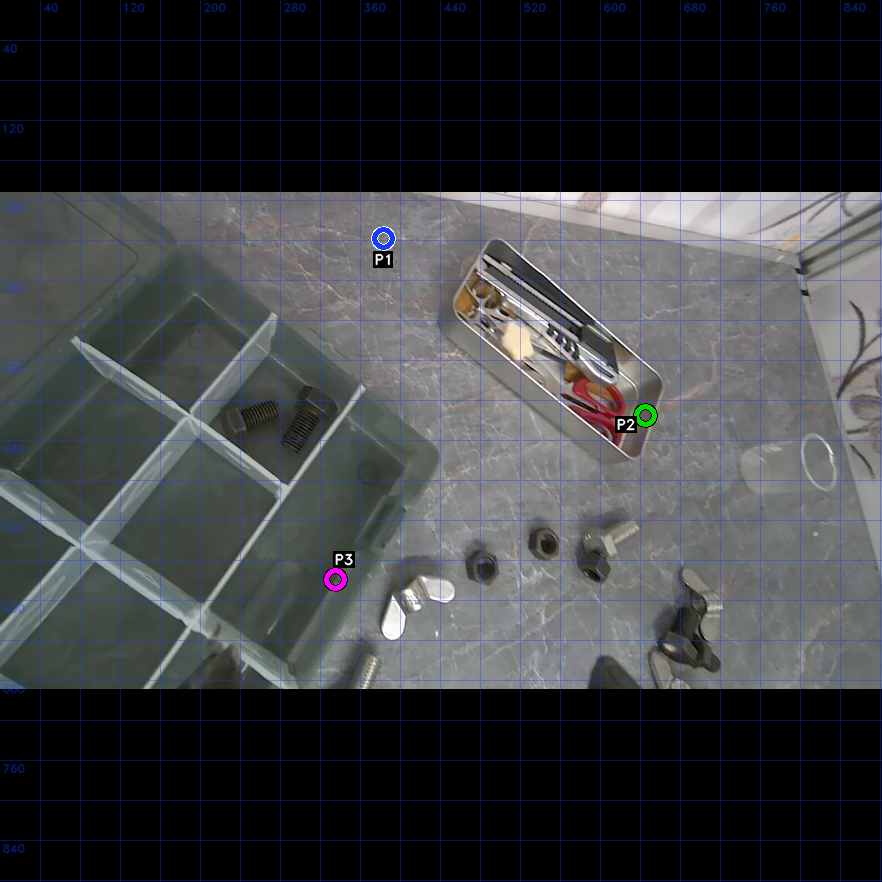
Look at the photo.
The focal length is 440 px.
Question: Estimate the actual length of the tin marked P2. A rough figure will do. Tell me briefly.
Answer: It's about 204 mm long.

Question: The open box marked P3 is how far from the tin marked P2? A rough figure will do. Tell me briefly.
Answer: Somewhere around 292 mm.

